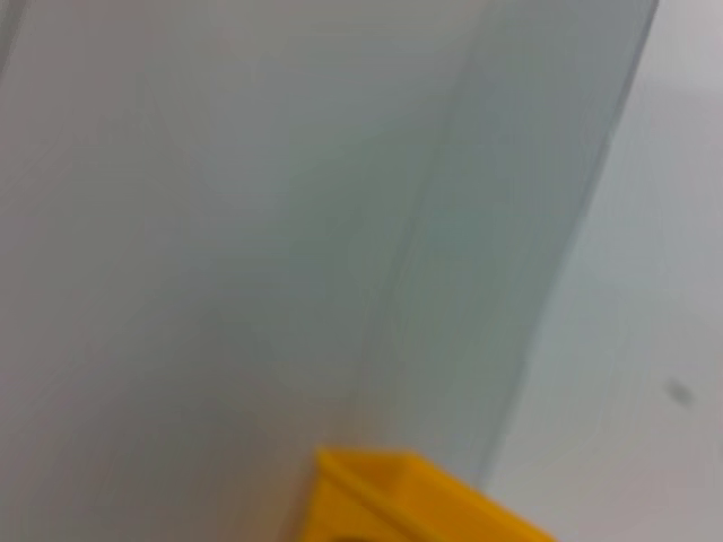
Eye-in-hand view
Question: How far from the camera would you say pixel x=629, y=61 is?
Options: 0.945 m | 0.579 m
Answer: 0.945 m

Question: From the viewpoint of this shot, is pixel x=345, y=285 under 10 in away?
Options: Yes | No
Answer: No

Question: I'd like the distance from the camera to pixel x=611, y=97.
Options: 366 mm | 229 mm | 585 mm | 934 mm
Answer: 934 mm

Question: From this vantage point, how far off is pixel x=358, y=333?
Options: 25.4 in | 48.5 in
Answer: 25.4 in

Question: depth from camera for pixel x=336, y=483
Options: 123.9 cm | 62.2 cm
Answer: 62.2 cm

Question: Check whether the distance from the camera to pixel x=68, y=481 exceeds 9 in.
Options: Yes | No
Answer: Yes

